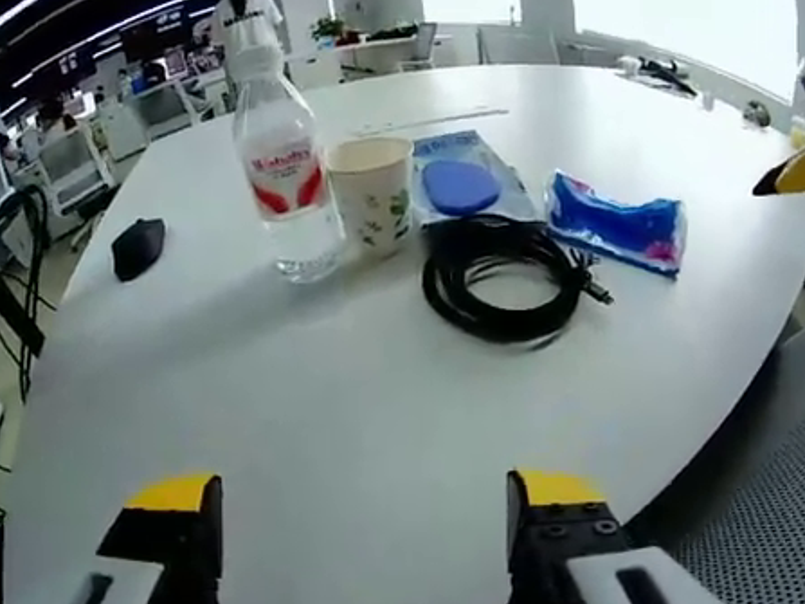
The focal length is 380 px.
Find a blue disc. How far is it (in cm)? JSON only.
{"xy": [460, 186], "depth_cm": 35.4}
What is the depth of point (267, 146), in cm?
21.5
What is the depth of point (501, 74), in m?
0.919
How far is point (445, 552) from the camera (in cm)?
14.0
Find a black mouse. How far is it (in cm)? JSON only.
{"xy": [135, 247], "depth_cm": 34.4}
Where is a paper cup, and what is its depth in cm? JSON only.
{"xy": [380, 168], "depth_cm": 24.3}
